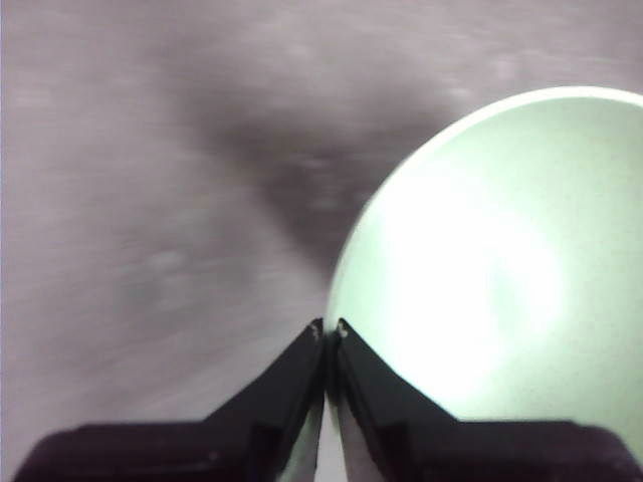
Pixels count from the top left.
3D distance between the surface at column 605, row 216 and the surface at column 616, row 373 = 6 cm
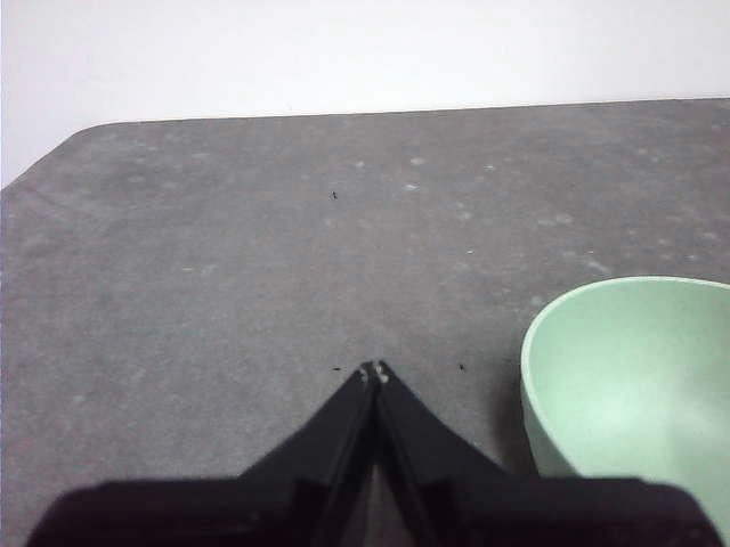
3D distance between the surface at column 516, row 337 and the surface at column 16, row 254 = 40 cm
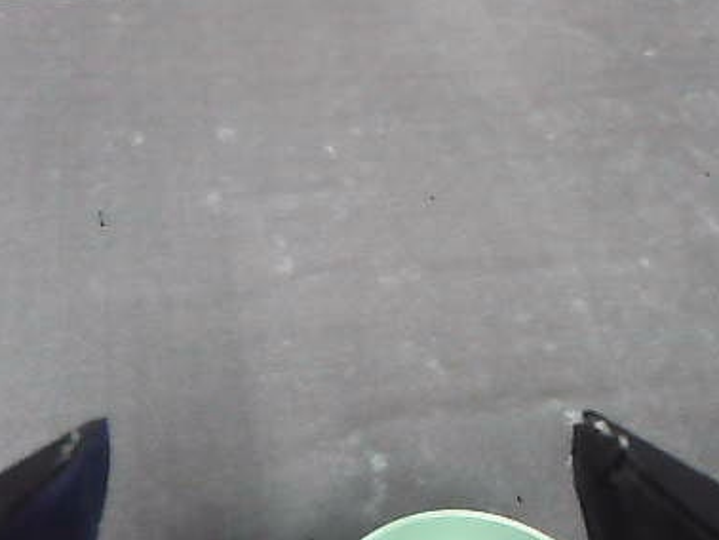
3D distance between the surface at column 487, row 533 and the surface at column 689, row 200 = 38 cm
